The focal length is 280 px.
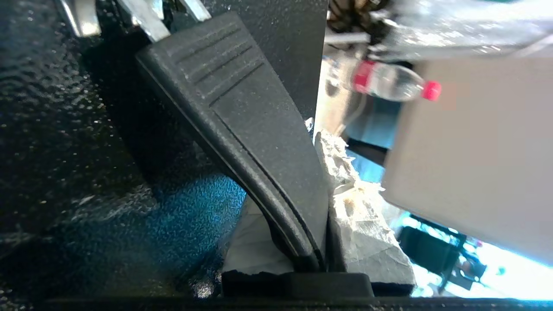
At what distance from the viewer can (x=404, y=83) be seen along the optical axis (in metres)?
0.512

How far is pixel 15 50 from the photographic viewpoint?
0.456 feet

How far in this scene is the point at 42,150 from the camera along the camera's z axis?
15.6 centimetres

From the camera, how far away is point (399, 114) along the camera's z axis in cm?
61.9

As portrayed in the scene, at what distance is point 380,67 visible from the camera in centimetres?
51.6
